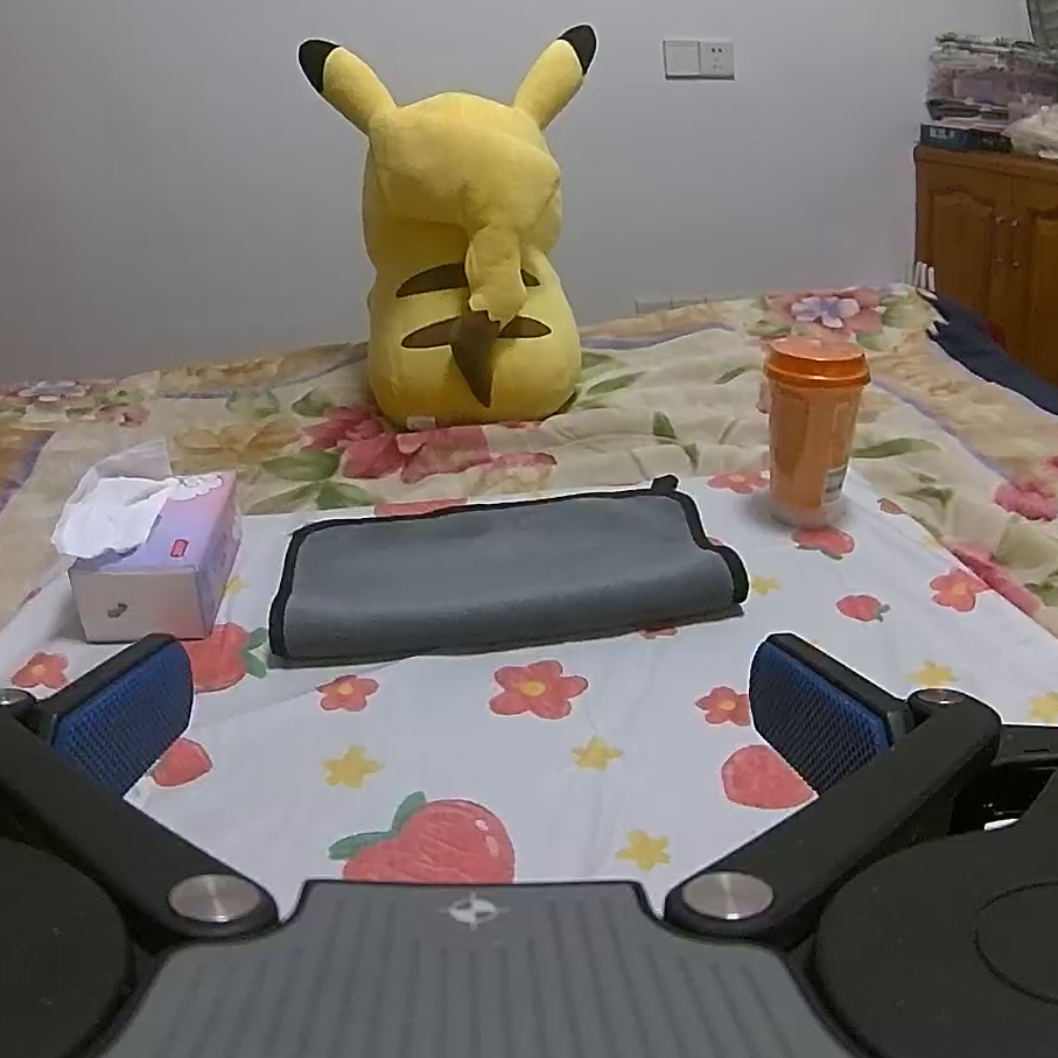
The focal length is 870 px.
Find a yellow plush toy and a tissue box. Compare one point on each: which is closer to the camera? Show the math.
Yellow plush toy: at (471, 315), depth ≈ 86.8 cm
Tissue box: at (167, 583), depth ≈ 52.5 cm
Compare the depths: 52.5 < 86.8
Answer: tissue box
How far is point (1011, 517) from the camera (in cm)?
63.0
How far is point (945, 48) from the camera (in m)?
1.731
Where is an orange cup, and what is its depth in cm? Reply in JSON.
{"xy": [815, 384], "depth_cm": 59.5}
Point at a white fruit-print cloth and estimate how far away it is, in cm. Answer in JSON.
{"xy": [601, 757], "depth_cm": 42.0}
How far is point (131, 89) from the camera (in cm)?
168.4
